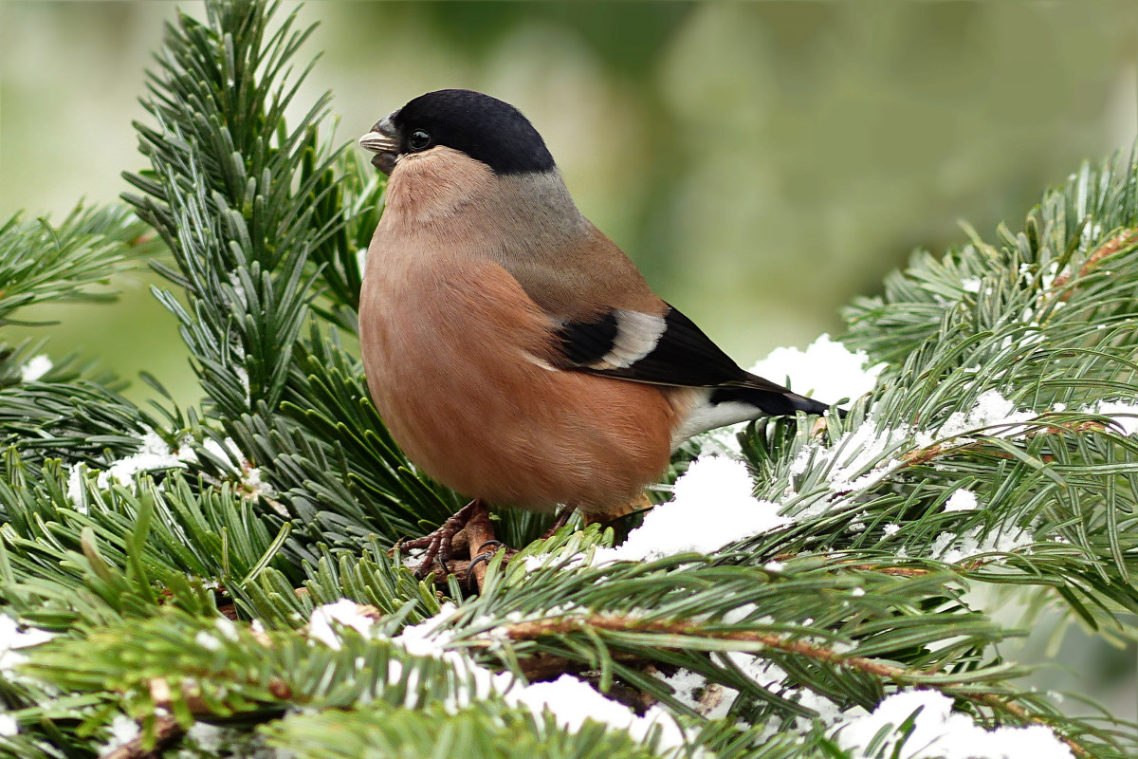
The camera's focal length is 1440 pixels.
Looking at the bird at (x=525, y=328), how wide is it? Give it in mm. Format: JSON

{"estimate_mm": 62}

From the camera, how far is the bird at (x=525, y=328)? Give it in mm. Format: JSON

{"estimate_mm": 300}

